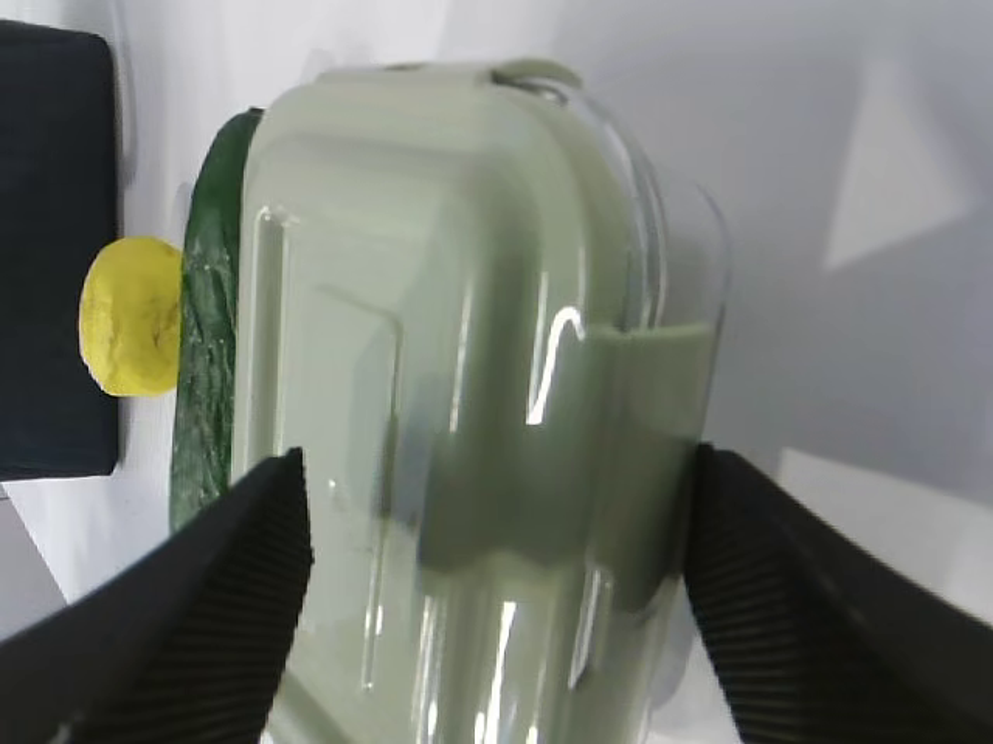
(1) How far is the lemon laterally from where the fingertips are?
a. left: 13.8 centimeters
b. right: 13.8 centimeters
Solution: a. left: 13.8 centimeters
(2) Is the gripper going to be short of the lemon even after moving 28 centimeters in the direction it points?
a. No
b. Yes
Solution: a. No
